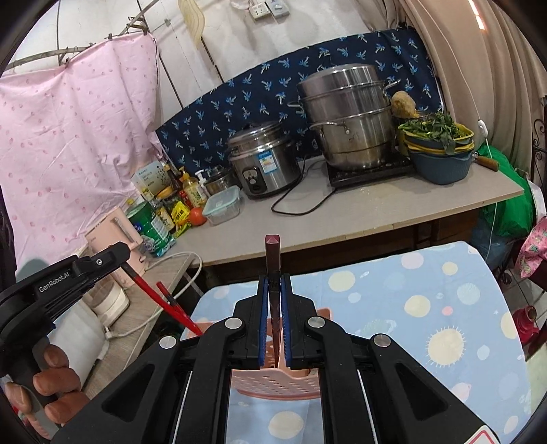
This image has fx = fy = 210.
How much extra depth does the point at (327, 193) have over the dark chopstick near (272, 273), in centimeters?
53.3
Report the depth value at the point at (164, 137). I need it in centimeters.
99.7
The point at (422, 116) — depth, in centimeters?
55.9
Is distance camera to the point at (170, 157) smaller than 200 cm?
Yes.
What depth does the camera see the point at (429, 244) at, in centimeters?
58.2
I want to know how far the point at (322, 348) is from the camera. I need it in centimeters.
6.2
